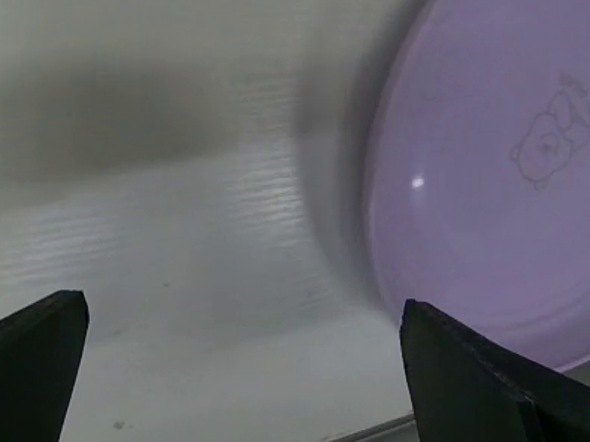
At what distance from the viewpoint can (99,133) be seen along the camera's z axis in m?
0.17

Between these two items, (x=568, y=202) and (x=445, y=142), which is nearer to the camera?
(x=445, y=142)

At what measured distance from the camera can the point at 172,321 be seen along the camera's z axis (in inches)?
8.11

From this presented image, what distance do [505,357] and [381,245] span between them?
0.412 feet

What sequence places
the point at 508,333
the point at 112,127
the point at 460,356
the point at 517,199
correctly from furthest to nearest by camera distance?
the point at 508,333
the point at 517,199
the point at 112,127
the point at 460,356

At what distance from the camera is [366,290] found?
23.6 cm

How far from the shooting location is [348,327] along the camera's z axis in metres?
0.24

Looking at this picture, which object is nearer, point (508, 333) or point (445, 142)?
point (445, 142)

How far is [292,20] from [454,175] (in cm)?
9.0

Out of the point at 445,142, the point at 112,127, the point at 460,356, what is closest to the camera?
the point at 460,356

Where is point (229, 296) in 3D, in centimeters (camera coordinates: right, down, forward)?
(-2.4, 2.7, 21.2)

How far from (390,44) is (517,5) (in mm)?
50

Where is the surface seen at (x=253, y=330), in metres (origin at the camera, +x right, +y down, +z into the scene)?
(-0.016, 0.042, 0.222)

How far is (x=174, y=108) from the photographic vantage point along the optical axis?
17.8cm

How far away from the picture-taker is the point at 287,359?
0.23 meters

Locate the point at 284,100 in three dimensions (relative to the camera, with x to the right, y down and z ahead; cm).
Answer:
(-0.4, -3.9, 19.1)

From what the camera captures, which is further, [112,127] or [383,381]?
[383,381]

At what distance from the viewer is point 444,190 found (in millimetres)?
230

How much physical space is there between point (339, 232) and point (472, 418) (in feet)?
0.41

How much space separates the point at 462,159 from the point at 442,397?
13.2cm

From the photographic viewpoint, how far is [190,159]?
186 millimetres

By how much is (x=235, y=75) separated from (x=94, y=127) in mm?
45

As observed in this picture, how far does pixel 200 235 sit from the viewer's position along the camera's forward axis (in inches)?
7.78
